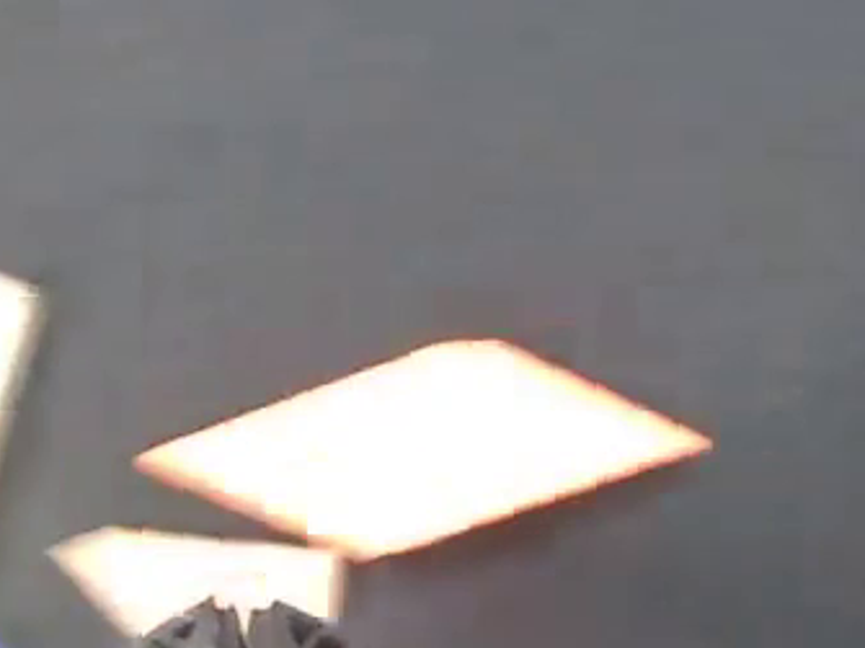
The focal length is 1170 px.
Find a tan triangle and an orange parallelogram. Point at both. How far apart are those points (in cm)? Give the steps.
Tan triangle: pixel (179, 569), depth ≈ 17.2 cm
Orange parallelogram: pixel (427, 442), depth ≈ 17.4 cm
Offset in the image plane ≈ 4.1 cm
Depth offset = 17.4 - 17.2 = 0.2 cm
Total distance = √(offset in the image plane² + depth offset²) = √(4.1² + 0.2²) = 4.1 cm
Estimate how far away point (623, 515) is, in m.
0.176
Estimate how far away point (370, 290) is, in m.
0.179
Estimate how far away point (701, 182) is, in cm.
18.1
